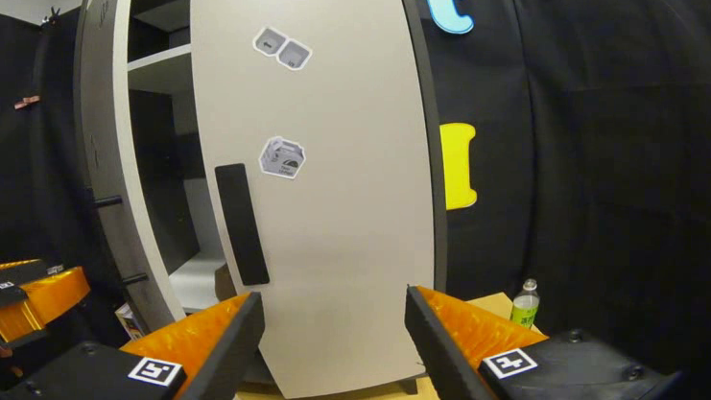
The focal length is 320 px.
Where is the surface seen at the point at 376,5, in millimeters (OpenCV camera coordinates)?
(32, -262, 299)

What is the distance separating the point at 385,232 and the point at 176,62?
0.424 metres

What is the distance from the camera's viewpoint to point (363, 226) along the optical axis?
36.2cm

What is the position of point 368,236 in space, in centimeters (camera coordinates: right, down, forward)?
(1.7, 5.0, 36.7)

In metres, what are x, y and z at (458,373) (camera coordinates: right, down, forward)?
(0.034, 0.064, 0.080)

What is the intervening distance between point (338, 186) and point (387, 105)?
11.8 cm

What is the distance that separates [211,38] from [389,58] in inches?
8.22

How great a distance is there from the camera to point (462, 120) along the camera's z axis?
38.07 inches

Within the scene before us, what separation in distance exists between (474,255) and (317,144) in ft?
3.191

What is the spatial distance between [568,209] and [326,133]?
39.32 inches

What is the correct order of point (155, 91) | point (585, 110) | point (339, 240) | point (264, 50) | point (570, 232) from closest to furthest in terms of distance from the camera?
point (264, 50)
point (339, 240)
point (155, 91)
point (585, 110)
point (570, 232)

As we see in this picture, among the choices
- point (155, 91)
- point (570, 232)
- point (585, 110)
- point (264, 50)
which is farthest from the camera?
point (570, 232)

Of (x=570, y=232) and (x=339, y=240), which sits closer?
(x=339, y=240)

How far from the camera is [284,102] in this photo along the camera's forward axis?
0.308 meters

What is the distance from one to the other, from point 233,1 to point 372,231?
35.4cm

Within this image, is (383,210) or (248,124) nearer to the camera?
(248,124)

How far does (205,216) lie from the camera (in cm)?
69.9

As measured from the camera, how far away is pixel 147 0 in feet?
1.072

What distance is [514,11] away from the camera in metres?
0.887

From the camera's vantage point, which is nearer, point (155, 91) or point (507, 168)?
point (155, 91)

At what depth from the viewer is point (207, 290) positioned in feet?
1.656

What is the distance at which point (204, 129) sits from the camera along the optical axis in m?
0.296

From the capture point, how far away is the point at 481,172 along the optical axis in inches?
40.27
